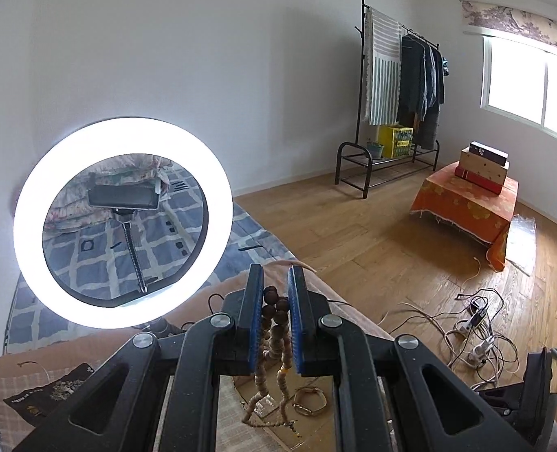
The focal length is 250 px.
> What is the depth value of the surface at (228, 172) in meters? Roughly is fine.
1.7
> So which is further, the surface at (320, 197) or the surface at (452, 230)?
surface at (320, 197)
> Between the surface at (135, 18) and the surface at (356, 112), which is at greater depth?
surface at (356, 112)
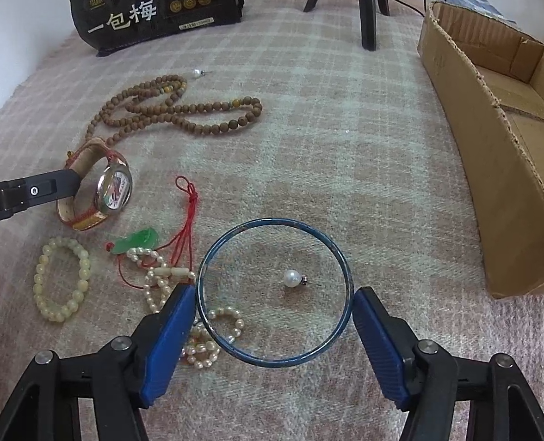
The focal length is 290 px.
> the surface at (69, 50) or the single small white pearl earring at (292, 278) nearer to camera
single small white pearl earring at (292, 278)
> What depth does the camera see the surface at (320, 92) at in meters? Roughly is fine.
0.2
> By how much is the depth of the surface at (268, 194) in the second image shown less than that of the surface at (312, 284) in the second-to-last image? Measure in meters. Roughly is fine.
0.5
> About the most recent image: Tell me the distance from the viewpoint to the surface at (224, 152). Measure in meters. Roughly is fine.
0.2
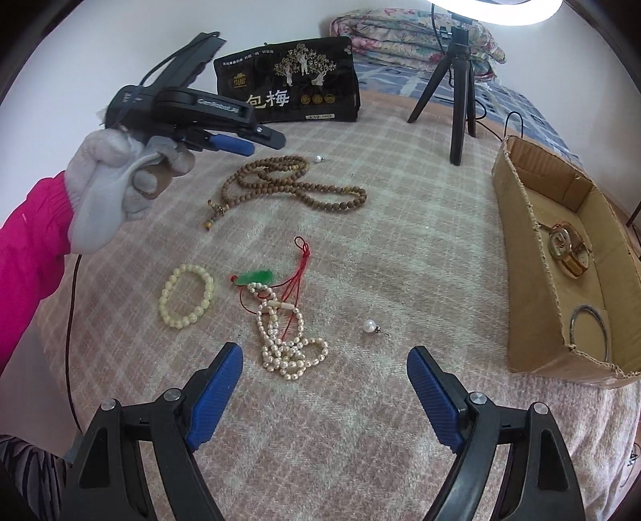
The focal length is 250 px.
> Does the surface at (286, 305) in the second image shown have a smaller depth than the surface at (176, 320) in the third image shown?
yes
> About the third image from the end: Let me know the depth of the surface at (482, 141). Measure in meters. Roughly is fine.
2.1
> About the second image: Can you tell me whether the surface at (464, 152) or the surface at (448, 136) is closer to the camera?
surface at (464, 152)
